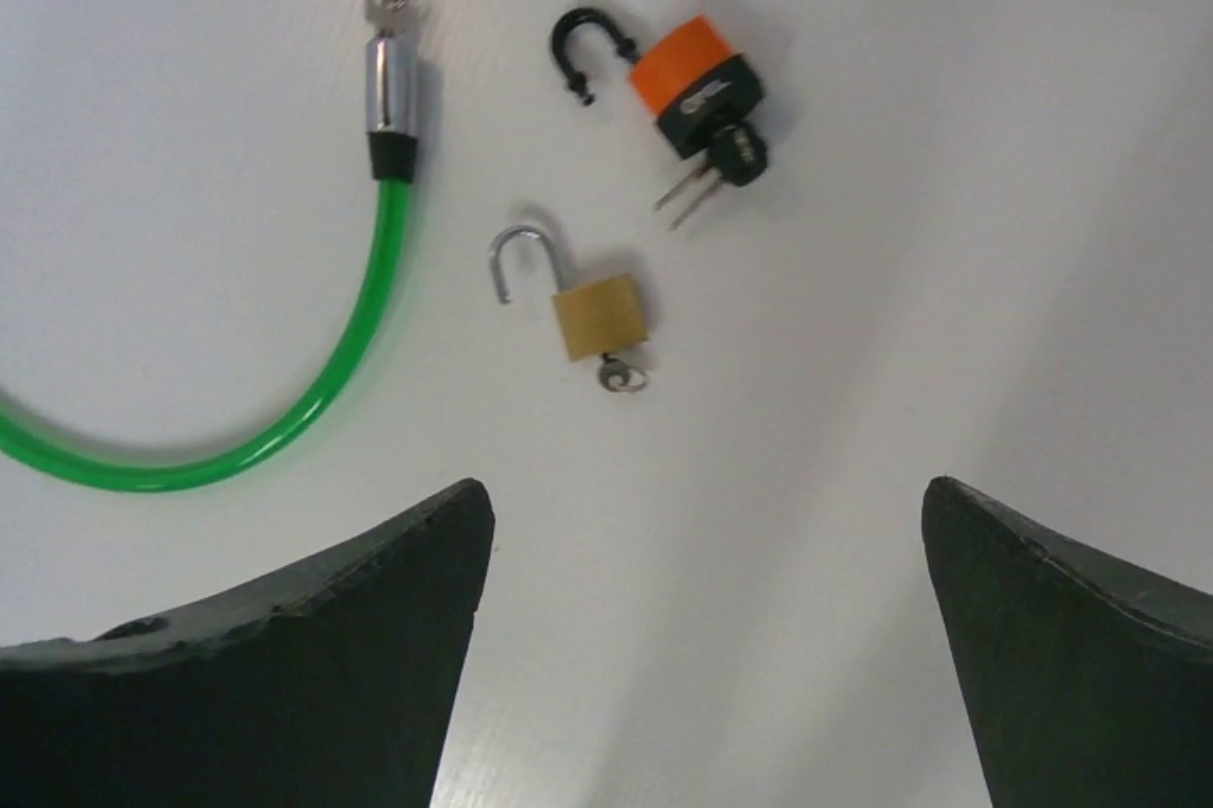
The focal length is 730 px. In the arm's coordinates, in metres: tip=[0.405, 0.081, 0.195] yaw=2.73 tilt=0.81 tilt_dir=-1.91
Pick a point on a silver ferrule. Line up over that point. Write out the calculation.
Silver ferrule: at (390, 85)
Going straight down, the gripper lands at: (738, 414)
Error right in the picture ≈ -0.149 m
Error up in the picture ≈ 0.146 m
Picture right, in the arm's axes = (cos(yaw), sin(yaw)) = (cos(2.73), sin(2.73)) = (-0.916, 0.400)
Picture up, in the arm's axes = (-sin(yaw), cos(yaw)) = (-0.400, -0.916)
Move = error right × picture right + error up × picture up = -0.149 × (-0.916, 0.400) + 0.146 × (-0.400, -0.916) = (0.078, -0.193) m
Goal = tip + move = (0.405, 0.081) + (0.078, -0.193) = (0.483, -0.112) m
Length of the move = √(0.078² + (-0.193)²) = 0.208 m
Lined up to begin with (within 0.02 m)? 0.208 ≥ 0.02, so no
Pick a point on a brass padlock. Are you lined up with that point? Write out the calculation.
Brass padlock: at (598, 307)
Going straight down, the gripper lands at: (738, 414)
Error right in the picture ≈ -0.062 m
Error up in the picture ≈ 0.048 m
Picture right, in the arm's axes = (cos(yaw), sin(yaw)) = (cos(2.73), sin(2.73)) = (-0.916, 0.400)
Picture up, in the arm's axes = (-sin(yaw), cos(yaw)) = (-0.400, -0.916)
Move = error right × picture right + error up × picture up = -0.062 × (-0.916, 0.400) + 0.048 × (-0.400, -0.916) = (0.038, -0.069) m
Goal = tip + move = (0.405, 0.081) + (0.038, -0.069) = (0.443, 0.012) m
Length of the move = √(0.038² + (-0.069)²) = 0.079 m
Lined up (within 0.02 m)? 0.079 ≥ 0.02, so no
